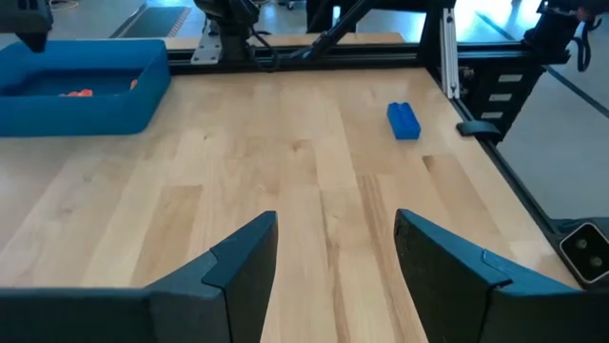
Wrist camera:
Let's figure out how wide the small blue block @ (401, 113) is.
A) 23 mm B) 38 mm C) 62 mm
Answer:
B) 38 mm
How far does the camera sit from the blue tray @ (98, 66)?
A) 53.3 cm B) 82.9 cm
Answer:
A) 53.3 cm
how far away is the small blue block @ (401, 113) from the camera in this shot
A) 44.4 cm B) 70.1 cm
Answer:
A) 44.4 cm
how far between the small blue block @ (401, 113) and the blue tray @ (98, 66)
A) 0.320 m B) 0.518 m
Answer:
B) 0.518 m
